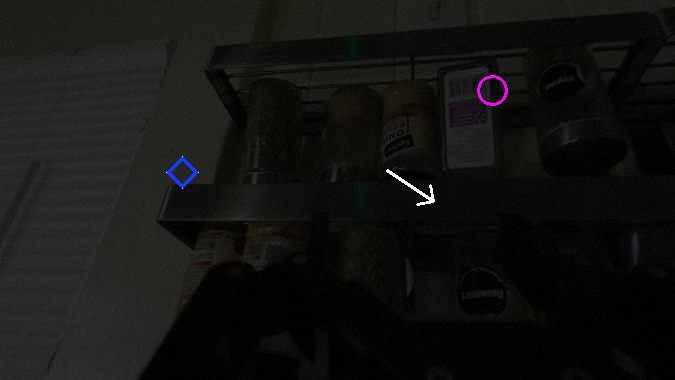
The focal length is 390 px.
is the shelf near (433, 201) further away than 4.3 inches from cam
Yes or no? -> yes
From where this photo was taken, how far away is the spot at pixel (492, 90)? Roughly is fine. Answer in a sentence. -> Seen from the camera, the spot at pixel (492, 90) lies at a depth of 10 inches.
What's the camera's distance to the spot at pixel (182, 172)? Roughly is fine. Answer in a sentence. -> The spot at pixel (182, 172) is at a depth of 13 inches.
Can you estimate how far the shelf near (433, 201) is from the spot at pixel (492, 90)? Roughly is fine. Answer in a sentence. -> The segment joining the spot at pixel (492, 90) and the shelf near (433, 201) has a length of 4 inches.
